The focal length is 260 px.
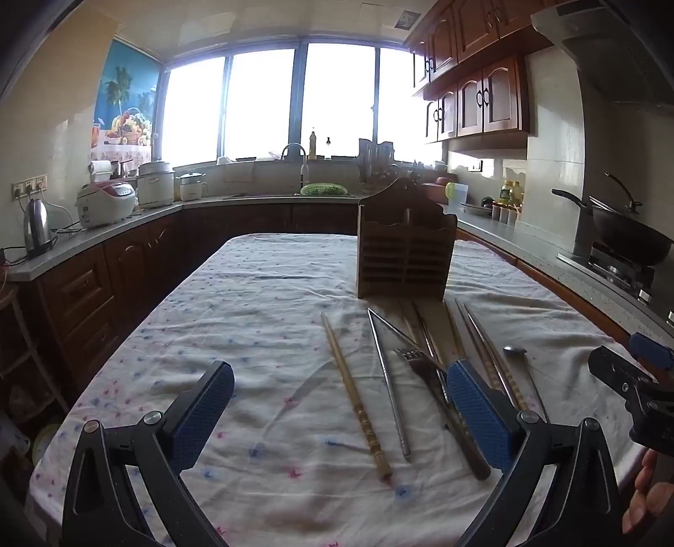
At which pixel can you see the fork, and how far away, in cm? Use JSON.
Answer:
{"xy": [421, 363], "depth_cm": 26.0}

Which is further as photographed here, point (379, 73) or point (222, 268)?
point (379, 73)

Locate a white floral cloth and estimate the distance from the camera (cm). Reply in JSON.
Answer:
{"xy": [261, 320], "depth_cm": 32.5}

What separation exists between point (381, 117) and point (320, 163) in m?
0.678

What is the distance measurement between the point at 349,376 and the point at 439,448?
0.362 feet

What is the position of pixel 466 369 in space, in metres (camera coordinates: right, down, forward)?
(0.050, 0.033, 0.091)

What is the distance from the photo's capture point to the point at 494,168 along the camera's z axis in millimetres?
1343

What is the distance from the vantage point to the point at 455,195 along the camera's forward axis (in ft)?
4.590

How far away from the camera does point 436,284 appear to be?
393mm

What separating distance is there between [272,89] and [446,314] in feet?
6.873

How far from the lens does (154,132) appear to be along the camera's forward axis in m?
1.428

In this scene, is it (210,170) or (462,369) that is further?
(210,170)

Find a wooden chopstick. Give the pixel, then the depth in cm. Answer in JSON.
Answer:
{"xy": [356, 398], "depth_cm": 21.7}

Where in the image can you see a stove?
(613, 269)

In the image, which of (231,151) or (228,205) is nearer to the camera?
(228,205)

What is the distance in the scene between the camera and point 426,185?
1689 millimetres

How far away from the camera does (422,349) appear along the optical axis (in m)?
0.285

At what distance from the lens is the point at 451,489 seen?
5.12 inches

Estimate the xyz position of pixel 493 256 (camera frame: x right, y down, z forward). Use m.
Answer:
(0.433, -0.085, 0.640)

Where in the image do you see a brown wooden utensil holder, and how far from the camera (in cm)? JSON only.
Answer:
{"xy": [405, 251], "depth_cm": 37.1}

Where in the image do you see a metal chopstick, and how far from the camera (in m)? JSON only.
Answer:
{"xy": [390, 387], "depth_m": 0.228}

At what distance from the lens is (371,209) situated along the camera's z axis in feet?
1.318

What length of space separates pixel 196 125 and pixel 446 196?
6.541 feet
